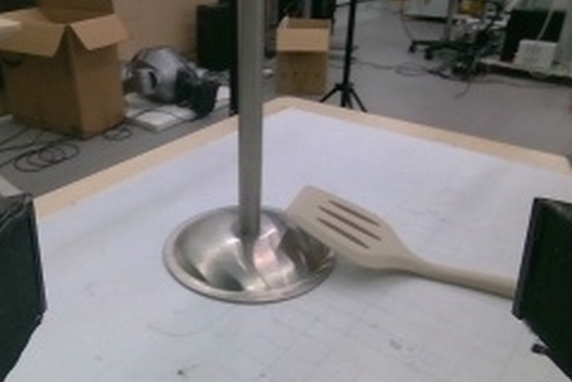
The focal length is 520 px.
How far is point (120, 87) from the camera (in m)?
2.51
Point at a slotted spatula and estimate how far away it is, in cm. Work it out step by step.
Location: (339, 223)
Endpoints: (291, 203), (469, 288)
Size in the image = √((469 − 291)² + (288 − 203)²) = 197 px
True size ≈ 17.1 cm
Depth = focal length × true size ÷ size in the image = 520 × 17.1 ÷ 197 = 45.1 cm
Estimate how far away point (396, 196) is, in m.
0.58
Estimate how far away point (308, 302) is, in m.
0.41
